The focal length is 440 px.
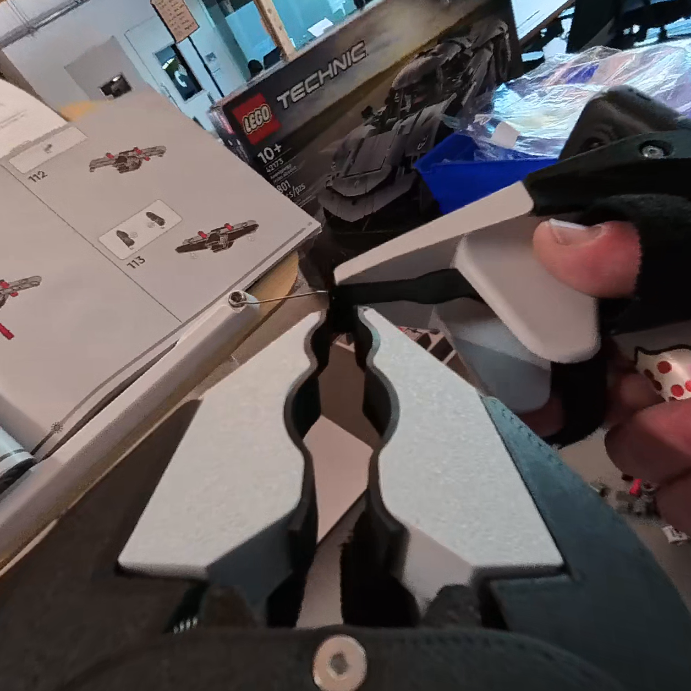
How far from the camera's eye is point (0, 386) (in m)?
0.251

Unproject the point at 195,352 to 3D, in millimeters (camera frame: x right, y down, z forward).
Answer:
(-94, 5, 274)

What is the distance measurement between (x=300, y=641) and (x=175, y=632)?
1.5 centimetres

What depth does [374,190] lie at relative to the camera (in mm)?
582

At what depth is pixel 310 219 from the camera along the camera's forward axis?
1.137ft

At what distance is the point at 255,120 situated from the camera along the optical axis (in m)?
0.495

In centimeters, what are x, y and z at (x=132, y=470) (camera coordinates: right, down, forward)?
(-3.8, 2.2, 7.7)

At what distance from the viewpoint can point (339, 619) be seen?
0.287 meters

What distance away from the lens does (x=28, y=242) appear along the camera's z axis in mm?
292

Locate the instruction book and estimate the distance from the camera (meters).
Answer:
[4, 288], 0.276 meters

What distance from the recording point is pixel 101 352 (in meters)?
0.269

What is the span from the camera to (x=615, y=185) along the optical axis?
135 mm

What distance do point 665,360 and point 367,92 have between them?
50.1 cm

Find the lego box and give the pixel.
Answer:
(364, 105)

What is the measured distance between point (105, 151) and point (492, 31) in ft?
1.613
